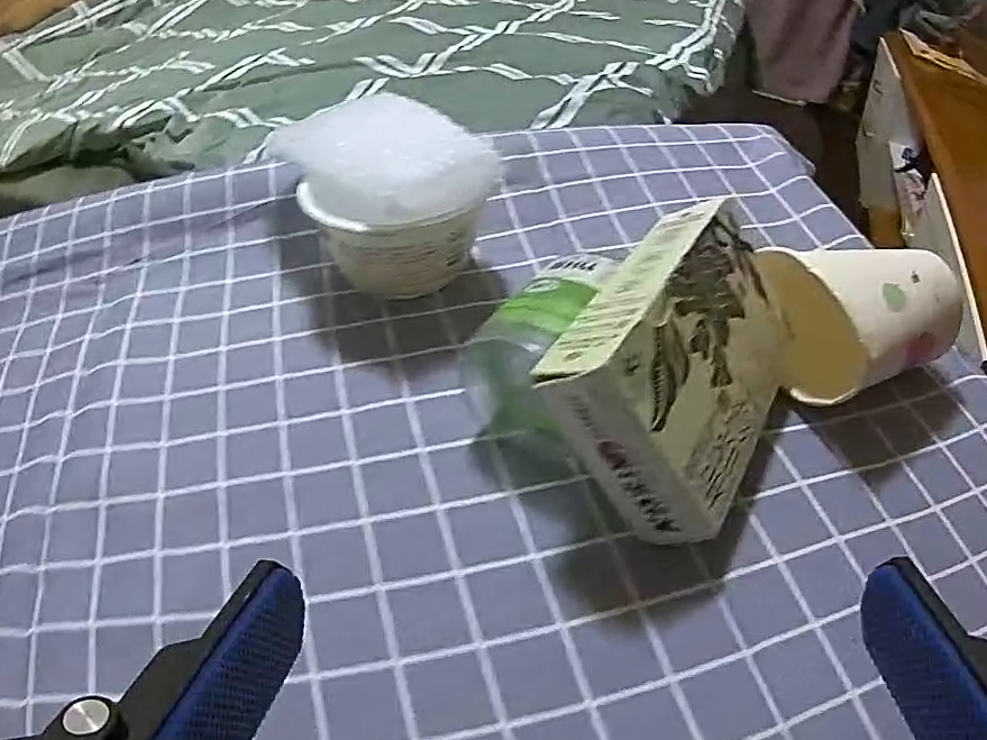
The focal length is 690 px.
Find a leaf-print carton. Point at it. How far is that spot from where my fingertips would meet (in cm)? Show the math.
Where the fingertips would meet: pixel (572, 561), depth ≈ 13.1 cm
Leaf-print carton: pixel (672, 384), depth ≈ 21.5 cm
Forward = object depth − fingertip depth = 21.5 − 13.1 = 8.4 cm
Right of the fingertips ≈ 3.1 cm
Down from the fingertips ≈ -3.4 cm
Distance = √(forward² + right² + down²) = √(8.4² + 3.1² + (-3.4)²) = 9.6 cm
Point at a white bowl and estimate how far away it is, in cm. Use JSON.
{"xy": [402, 238], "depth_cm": 28.6}
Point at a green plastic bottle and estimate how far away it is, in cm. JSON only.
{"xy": [537, 339], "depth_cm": 23.8}
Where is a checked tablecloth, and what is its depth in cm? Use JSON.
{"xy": [133, 429], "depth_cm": 25.1}
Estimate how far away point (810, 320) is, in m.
0.270
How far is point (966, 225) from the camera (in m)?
0.840
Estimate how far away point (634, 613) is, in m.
0.215
